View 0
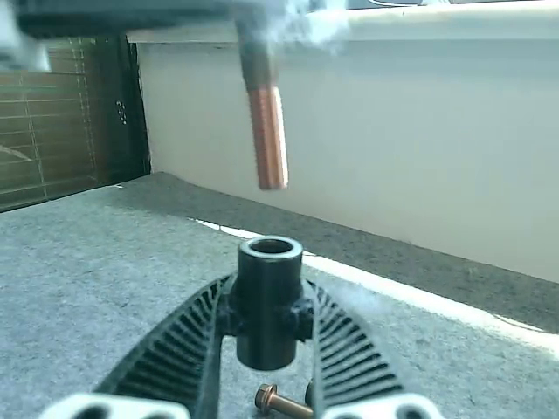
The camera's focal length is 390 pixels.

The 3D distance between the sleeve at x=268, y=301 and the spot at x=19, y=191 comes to 70.3 cm.
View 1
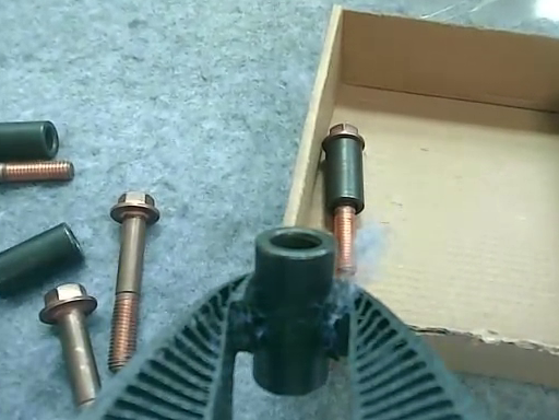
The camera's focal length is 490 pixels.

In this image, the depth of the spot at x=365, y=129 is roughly 25.9 cm.
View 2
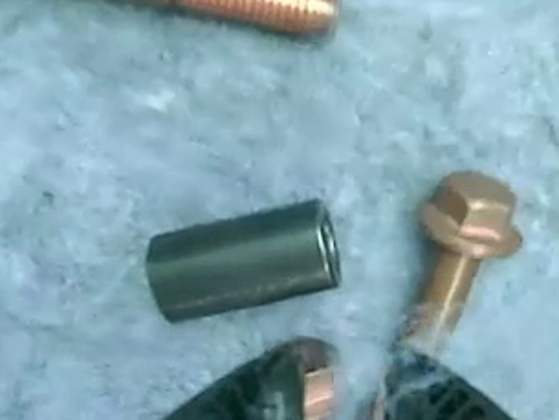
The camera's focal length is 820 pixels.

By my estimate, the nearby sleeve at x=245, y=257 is 15.5 cm from the camera.
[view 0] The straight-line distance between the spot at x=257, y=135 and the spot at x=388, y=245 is 42.4 cm.
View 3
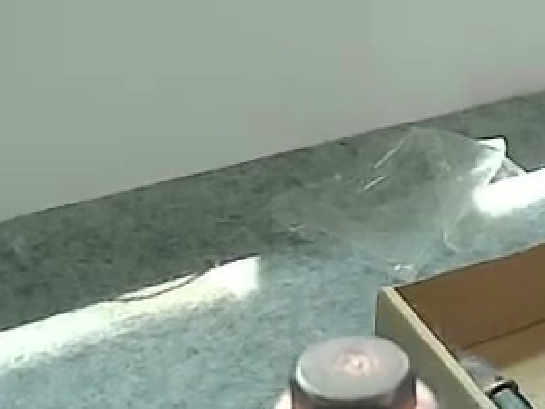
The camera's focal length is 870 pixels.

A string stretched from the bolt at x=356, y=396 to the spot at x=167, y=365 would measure 29.4 cm.
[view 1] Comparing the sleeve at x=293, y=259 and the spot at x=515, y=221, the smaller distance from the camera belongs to the sleeve at x=293, y=259.
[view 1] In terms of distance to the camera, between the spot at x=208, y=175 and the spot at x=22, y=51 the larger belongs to the spot at x=22, y=51.
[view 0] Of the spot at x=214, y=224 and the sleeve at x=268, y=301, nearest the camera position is the sleeve at x=268, y=301.
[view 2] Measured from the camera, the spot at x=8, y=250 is 17.6 cm away.
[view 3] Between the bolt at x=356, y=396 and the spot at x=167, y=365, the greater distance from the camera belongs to the spot at x=167, y=365.
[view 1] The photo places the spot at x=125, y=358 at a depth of 19.7 cm.
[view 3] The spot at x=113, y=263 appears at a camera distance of 46.2 cm.
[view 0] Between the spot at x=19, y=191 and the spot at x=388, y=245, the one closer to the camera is the spot at x=388, y=245.
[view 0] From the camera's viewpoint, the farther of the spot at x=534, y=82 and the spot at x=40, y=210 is the spot at x=40, y=210.
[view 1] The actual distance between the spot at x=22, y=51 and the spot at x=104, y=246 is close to 14.4 cm.
